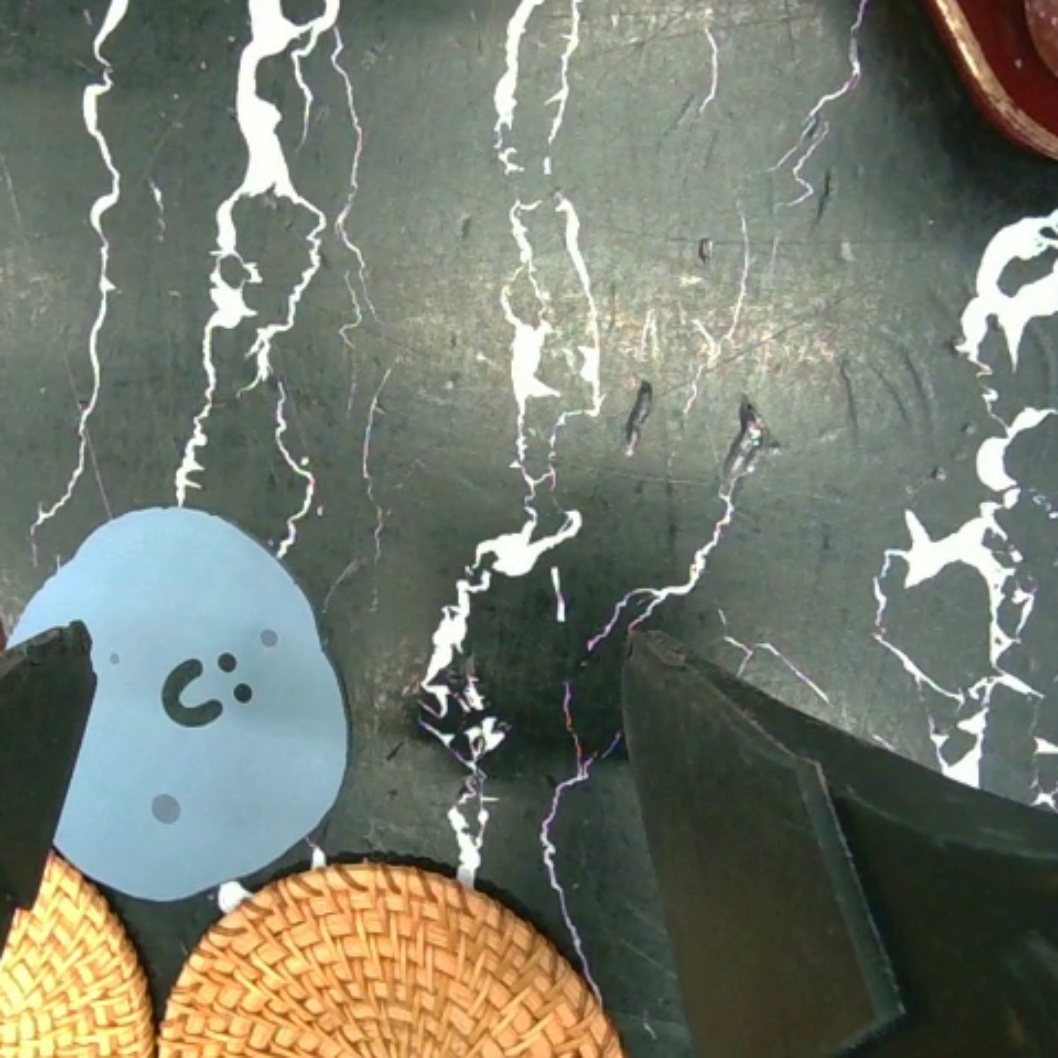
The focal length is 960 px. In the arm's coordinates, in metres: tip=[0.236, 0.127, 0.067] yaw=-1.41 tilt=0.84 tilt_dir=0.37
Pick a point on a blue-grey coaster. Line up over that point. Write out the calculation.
Blue-grey coaster: at (212, 754)
Going straight down, the gripper lands at: (415, 605)
Error right in the picture ≈ -0.045 m
Error up in the picture ≈ -0.034 m
Picture right, in the arm's axes = (cos(yaw), sin(yaw)) = (cos(-1.41), sin(-1.41)) = (0.160, -0.987)
Picture up, in the arm's axes = (-sin(yaw), cos(yaw)) = (0.987, 0.160)
Move = error right × picture right + error up × picture up = -0.045 × (0.160, -0.987) + (-0.034) × (0.987, 0.160) = (-0.041, 0.039) m
New position = tip + move = (0.236, 0.127) + (-0.041, 0.039) = (0.195, 0.166) m
Distance to move = √((-0.041)² + 0.039²) = 0.057 m
Lined up before moving (within 0.02 m)? 0.057 ≥ 0.02, so no
